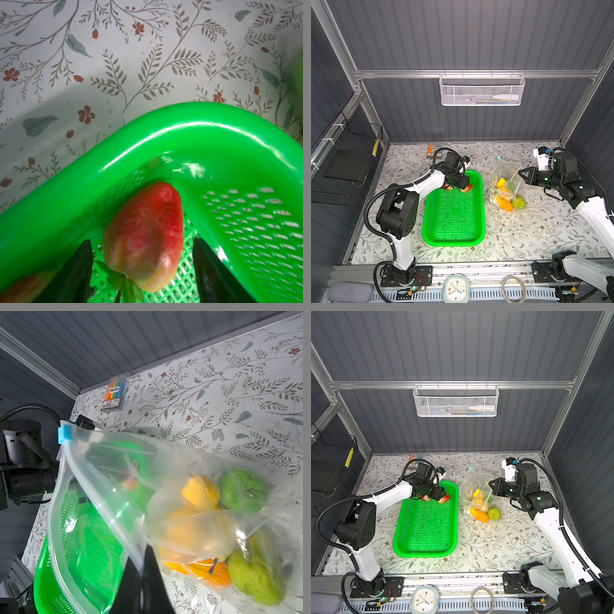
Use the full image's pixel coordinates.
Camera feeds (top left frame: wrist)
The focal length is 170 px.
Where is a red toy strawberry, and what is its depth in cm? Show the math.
Position in the image: (143, 236)
Endpoints: (104, 263), (184, 222)
Size in pixels = sqrt((184 - 104)**2 + (263 - 222)**2) = 90 px
Physical size ~ 6.4 cm
Depth = focal length * physical size / size in pixels = 170 * 6.4 / 90 = 12.1 cm
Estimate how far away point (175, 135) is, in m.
0.079
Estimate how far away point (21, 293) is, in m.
0.099
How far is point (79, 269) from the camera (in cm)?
7.5
